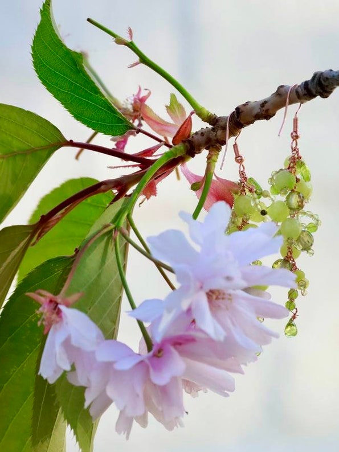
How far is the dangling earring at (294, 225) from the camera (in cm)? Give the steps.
Endpoints: (300, 103), (286, 335)
Actual size ≈ 6.8 cm
Size in the image = √((300 - 286)² + (335 - 103)²) = 232 px
Focal length ≈ 2180 px
Distance from the camera = focal length · actual size / size in the image = 2180 · 6.8 / 232 = 63.9 cm
